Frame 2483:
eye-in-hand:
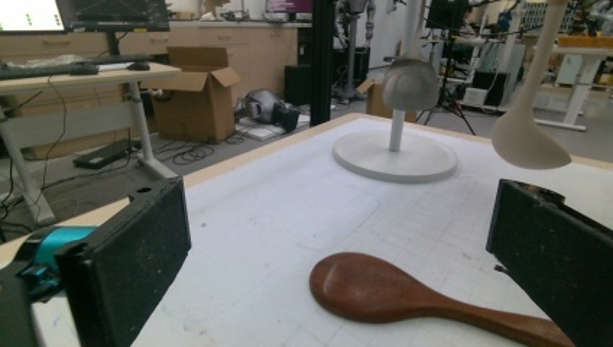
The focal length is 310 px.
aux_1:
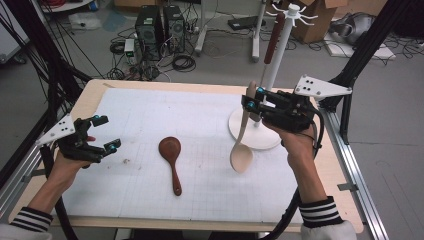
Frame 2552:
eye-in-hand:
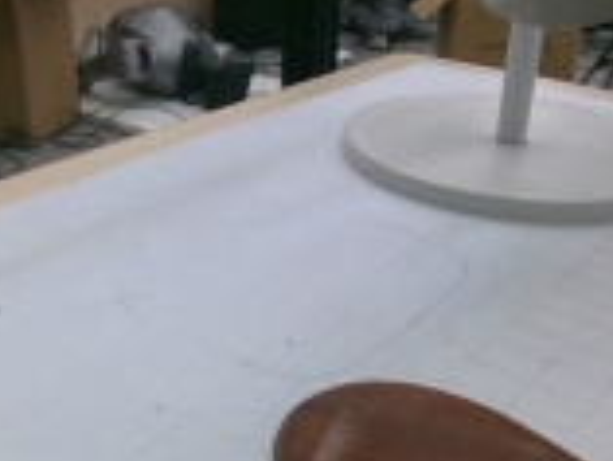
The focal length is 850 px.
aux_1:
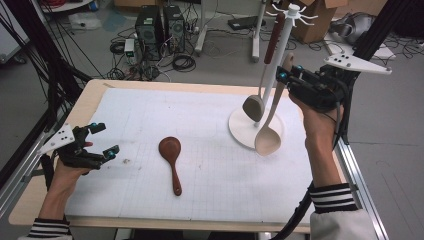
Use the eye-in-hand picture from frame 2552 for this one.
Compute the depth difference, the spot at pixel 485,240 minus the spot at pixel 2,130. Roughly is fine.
-1.9 meters.

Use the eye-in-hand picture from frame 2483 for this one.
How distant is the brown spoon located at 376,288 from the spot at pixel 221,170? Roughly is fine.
Straight line: 0.3 meters.

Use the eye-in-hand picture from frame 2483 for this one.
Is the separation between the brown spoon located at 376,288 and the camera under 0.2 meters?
No.

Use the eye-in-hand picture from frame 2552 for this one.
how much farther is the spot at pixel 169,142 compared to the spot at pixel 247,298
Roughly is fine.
Looks like 0.2 meters.

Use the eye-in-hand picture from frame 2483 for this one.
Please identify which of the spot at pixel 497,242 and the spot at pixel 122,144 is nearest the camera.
Looks like the spot at pixel 497,242.

